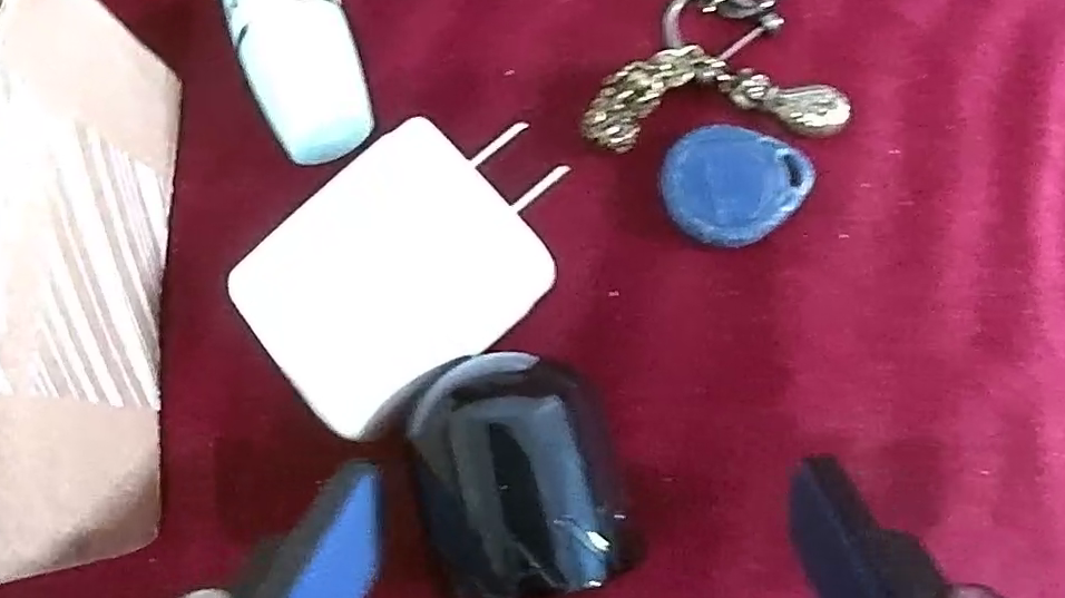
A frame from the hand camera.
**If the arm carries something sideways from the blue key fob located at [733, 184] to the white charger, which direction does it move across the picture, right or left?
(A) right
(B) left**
(B) left

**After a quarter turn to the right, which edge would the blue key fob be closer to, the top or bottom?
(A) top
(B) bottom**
(B) bottom

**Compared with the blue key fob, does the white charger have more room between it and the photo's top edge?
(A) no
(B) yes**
(B) yes

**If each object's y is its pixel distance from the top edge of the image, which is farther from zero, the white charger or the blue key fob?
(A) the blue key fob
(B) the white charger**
(B) the white charger

